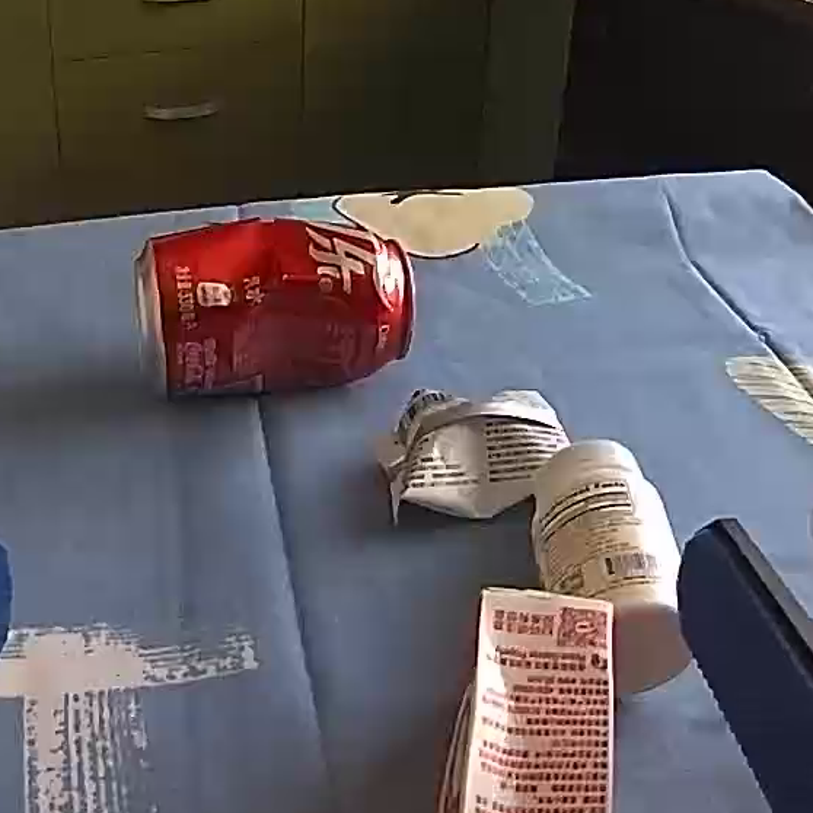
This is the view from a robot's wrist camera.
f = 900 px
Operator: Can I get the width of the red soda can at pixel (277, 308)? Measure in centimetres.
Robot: Probably around 7.4 centimetres.
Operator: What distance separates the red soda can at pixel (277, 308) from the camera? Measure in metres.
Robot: 0.353 metres or so.
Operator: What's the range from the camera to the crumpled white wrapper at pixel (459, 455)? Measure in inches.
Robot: I'd estimate 12.8 inches.
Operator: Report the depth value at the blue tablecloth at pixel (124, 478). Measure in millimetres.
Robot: The depth is 338 millimetres.
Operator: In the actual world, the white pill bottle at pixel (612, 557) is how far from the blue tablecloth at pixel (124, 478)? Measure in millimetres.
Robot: I'd say 186 millimetres.
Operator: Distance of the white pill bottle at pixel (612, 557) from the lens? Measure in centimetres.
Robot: It's 25.0 centimetres away.
